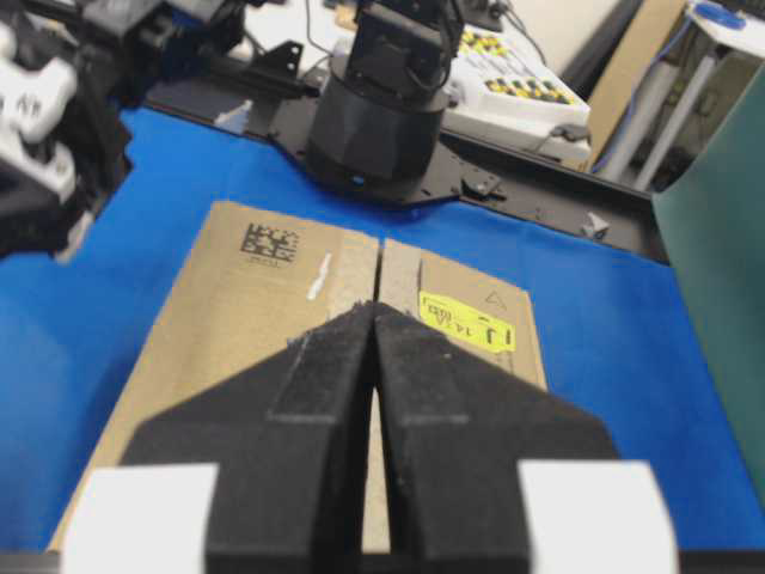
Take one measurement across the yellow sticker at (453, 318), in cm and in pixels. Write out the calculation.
True size ≈ 6.1 cm
Opposite edges: (419, 303), (515, 345)
Size in pixels = √((515 - 419)² + (345 - 303)²) = 105 px
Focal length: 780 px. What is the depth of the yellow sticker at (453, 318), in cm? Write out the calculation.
Distance = focal length · true size / size in pixels = 780 · 6.1 / 105 = 45.3 cm
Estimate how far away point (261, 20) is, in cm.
111.1
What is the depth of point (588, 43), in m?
2.90
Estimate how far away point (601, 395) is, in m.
0.62
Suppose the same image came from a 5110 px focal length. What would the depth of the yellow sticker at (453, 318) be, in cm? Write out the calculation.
Distance = focal length · true size / size in pixels = 5110 · 6.1 / 105 = 296.9 cm
